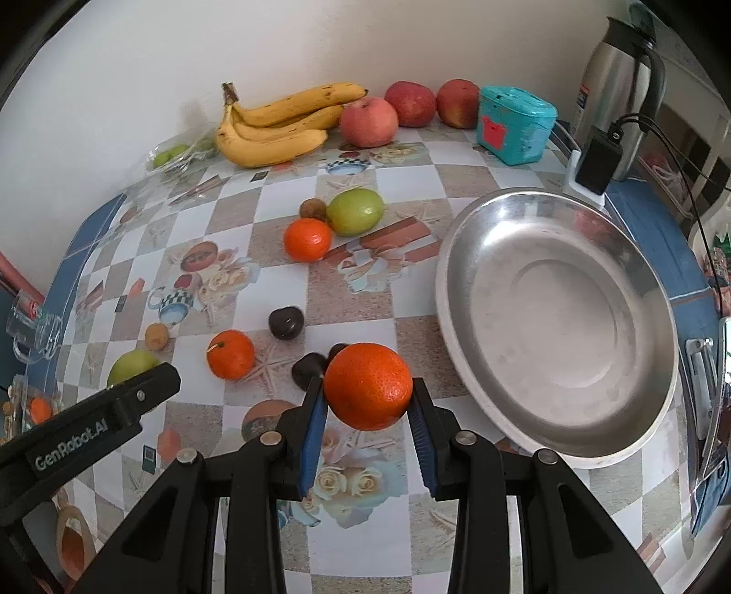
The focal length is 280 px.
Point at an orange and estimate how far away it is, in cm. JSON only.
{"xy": [366, 384], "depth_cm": 9.7}
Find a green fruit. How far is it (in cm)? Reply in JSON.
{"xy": [354, 211], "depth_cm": 21.3}
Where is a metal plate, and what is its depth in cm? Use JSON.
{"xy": [557, 322], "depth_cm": 18.1}
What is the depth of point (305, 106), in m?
0.30
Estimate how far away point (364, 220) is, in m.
0.22
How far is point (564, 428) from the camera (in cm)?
14.3
